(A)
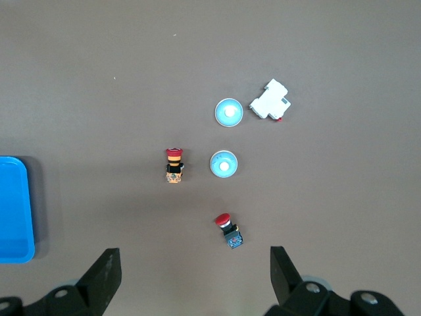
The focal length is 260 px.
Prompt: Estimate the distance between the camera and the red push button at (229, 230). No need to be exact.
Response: Depth: 600 mm.

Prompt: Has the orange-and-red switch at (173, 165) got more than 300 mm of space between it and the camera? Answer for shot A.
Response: Yes

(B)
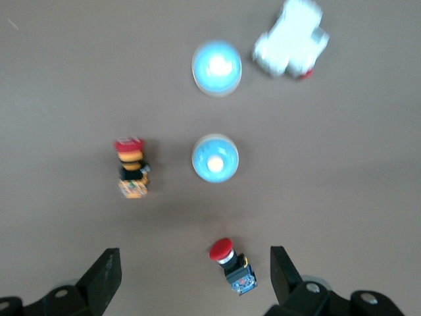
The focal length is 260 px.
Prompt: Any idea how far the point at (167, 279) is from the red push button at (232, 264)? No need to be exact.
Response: It's about 113 mm.

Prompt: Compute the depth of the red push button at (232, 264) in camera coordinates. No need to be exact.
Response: Maybe 359 mm.

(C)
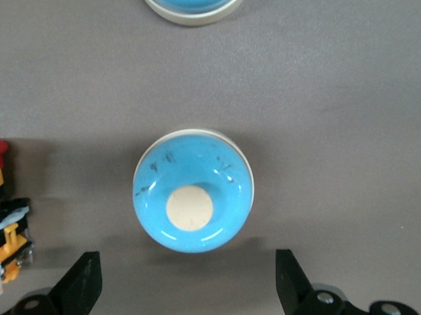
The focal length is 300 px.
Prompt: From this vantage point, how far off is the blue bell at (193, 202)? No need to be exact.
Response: That's 127 mm.

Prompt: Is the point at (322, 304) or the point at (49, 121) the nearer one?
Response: The point at (322, 304) sits closer.

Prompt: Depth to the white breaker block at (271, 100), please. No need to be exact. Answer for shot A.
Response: 546 mm from the camera.

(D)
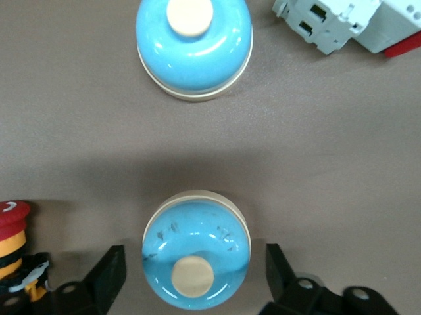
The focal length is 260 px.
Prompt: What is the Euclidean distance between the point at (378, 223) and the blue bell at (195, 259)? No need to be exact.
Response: Approximately 116 mm.

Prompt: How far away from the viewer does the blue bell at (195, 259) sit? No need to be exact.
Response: It's 118 mm away.

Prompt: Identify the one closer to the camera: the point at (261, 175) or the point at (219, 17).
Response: That would be the point at (219, 17).

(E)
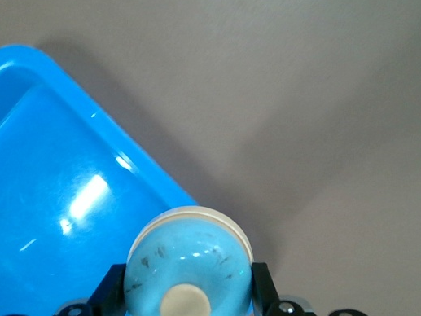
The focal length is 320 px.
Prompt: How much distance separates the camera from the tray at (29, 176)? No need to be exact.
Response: 253 mm or so.

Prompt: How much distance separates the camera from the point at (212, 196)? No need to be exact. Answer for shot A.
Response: Depth: 614 mm.

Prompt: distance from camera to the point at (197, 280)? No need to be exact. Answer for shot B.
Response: It's 397 mm away.

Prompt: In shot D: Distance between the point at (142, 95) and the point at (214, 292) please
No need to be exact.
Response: Straight line: 114 mm.

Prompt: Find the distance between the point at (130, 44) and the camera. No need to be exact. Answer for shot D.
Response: 148 mm from the camera.

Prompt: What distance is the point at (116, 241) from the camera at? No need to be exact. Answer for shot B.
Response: About 387 mm.

